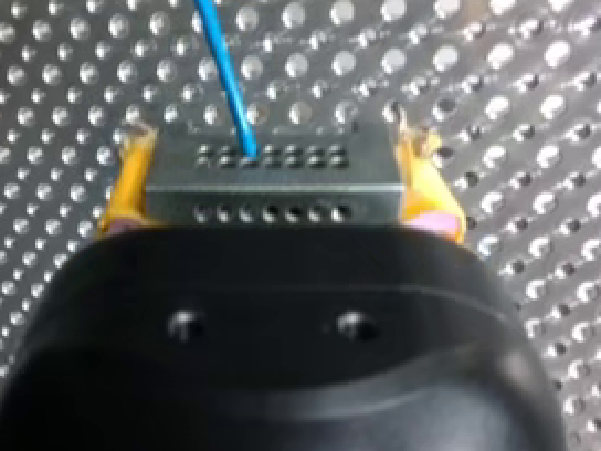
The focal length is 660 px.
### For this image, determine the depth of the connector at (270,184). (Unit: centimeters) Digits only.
11.8

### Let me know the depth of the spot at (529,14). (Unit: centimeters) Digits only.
25.3

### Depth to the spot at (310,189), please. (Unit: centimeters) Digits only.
11.8

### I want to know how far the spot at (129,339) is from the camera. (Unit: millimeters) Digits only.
75

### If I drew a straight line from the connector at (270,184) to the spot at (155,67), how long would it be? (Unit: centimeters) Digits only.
19.7

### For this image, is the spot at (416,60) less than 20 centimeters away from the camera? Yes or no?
no

